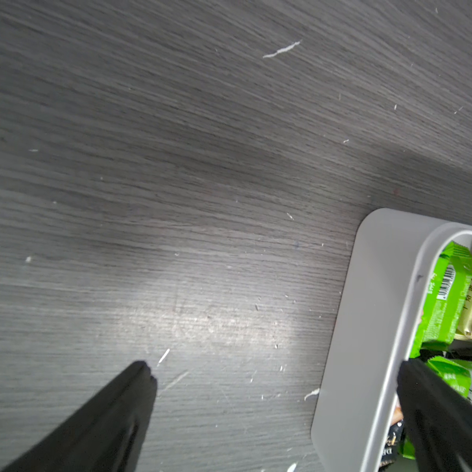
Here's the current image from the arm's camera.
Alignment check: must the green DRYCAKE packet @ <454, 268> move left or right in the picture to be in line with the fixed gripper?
Left.
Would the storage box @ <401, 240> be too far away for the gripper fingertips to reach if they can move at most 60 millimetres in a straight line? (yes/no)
Yes.
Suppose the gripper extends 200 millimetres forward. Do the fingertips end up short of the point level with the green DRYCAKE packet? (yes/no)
No.
